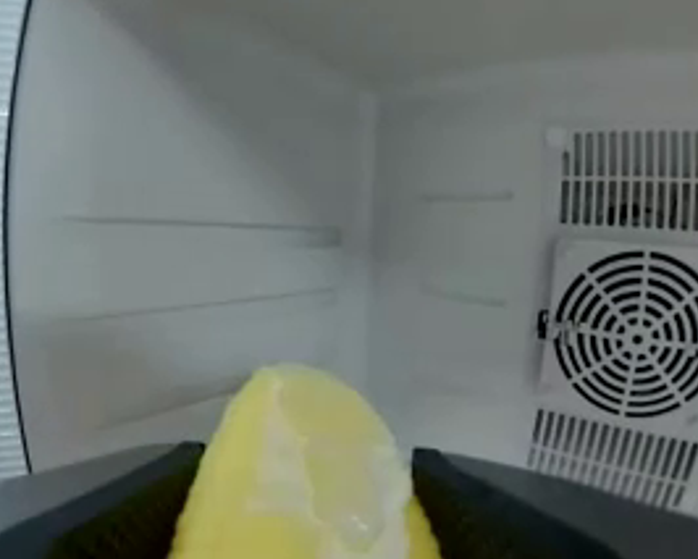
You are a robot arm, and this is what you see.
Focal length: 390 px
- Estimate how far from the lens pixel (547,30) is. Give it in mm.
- roughly 159 millimetres
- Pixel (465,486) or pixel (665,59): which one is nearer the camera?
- pixel (465,486)
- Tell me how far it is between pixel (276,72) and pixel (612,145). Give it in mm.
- roughly 180 millimetres
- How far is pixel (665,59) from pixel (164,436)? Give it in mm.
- roughly 309 millimetres
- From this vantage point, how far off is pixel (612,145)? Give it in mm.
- roughly 177 millimetres
